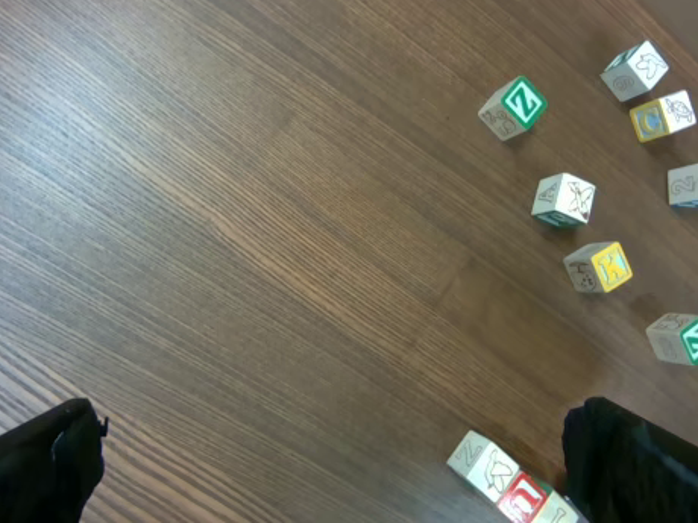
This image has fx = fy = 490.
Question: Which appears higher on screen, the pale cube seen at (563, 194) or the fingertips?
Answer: the pale cube seen at (563, 194)

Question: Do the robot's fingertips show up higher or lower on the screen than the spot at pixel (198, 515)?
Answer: higher

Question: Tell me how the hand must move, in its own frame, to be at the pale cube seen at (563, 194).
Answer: right by 16.3 centimetres, down by 4.8 centimetres, forward by 26.9 centimetres

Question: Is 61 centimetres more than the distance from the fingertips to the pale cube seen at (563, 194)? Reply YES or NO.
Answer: YES

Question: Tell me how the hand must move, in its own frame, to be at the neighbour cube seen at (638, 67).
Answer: right by 23.5 centimetres, up by 3.4 centimetres, forward by 34.0 centimetres

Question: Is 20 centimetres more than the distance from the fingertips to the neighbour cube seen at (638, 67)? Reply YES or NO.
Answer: NO

